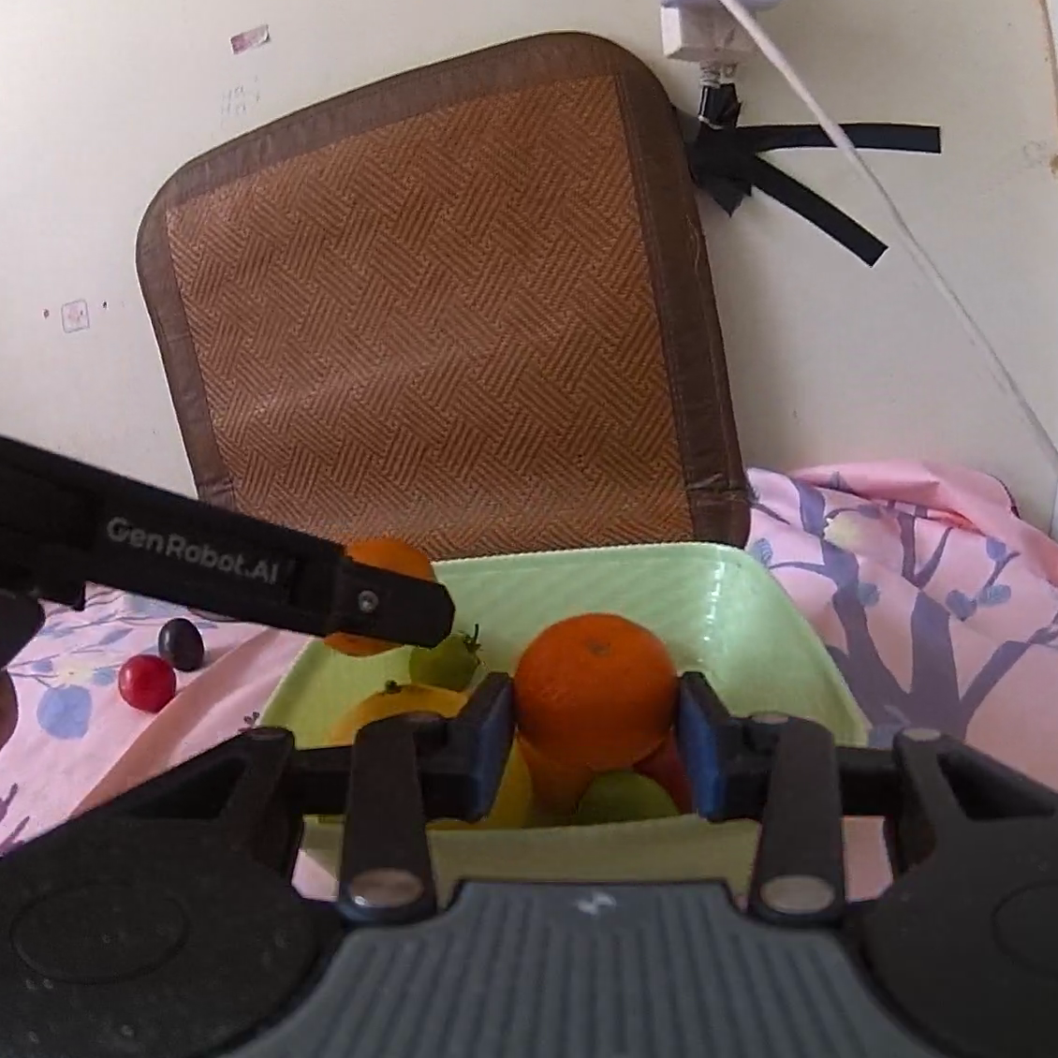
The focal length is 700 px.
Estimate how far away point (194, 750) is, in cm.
25.2
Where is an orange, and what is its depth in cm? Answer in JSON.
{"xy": [594, 684], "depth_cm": 13.7}
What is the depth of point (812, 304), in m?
0.403
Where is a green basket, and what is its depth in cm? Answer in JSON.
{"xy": [708, 600], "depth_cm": 29.0}
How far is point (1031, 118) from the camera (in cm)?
33.9
